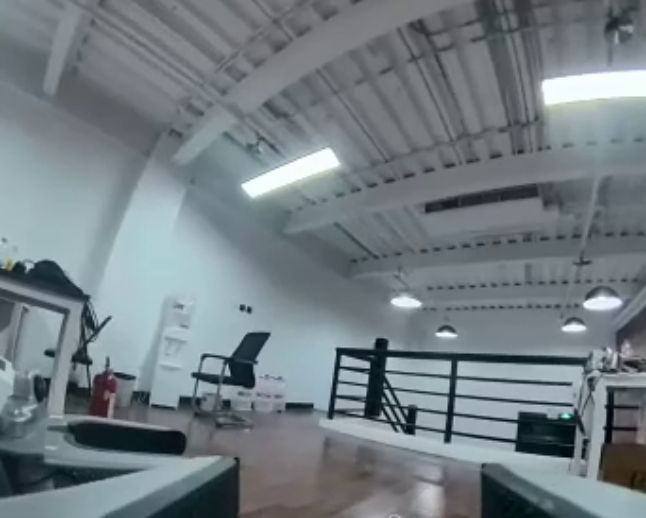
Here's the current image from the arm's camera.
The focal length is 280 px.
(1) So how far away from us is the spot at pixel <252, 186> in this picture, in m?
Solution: It's about 3.083 m away.
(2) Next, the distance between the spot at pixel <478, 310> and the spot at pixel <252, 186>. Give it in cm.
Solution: Best guess: 571.7 cm.
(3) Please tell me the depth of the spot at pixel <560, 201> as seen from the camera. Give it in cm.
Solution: Approximately 289.6 cm.
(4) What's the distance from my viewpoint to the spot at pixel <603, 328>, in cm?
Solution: Around 413.9 cm.
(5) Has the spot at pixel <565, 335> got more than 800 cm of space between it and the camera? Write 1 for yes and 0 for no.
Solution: 0
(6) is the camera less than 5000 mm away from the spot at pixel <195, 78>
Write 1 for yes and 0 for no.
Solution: 1
